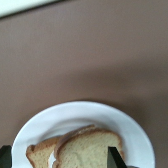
the plate near (84, 115) lateral side relative to the gripper:
right
the plate near (84, 115) axial distance ahead of gripper:
8.1 cm
hand-cam up/down offset from the gripper's centerline to the plate near (84, 115):
1.4 cm up
